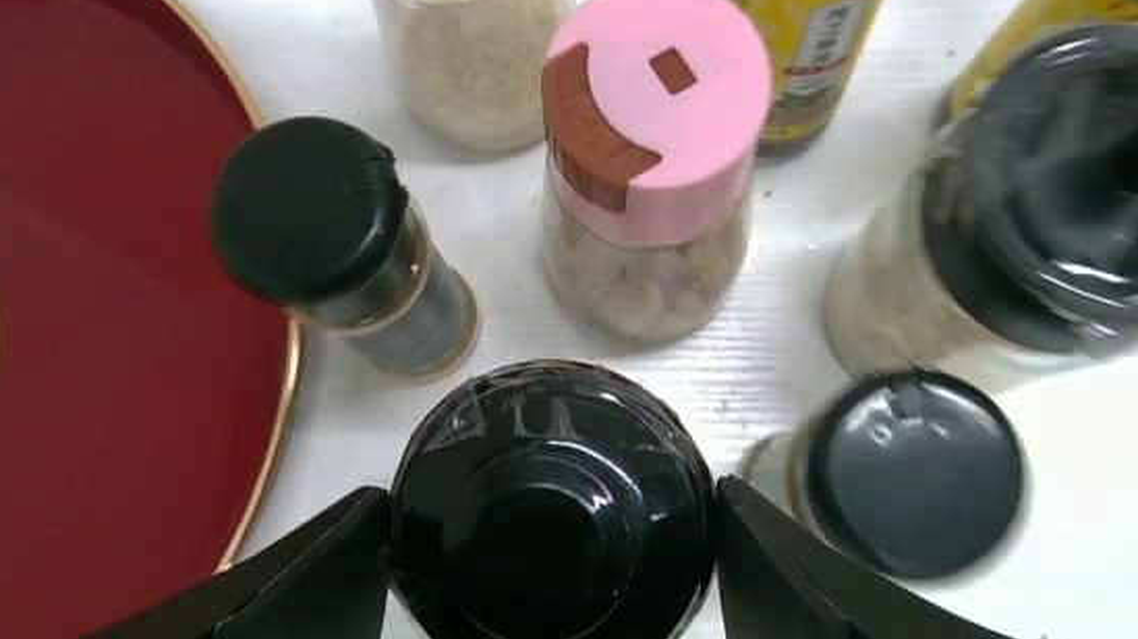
The larger black-lidded jar at x=556, y=492 appears at a camera distance of 123 mm.
For the black-capped jar at x=320, y=233, the width is 36 mm.
Between the larger black-lidded jar at x=556, y=492 and the black-capped jar at x=320, y=233, the distance is 80 mm.
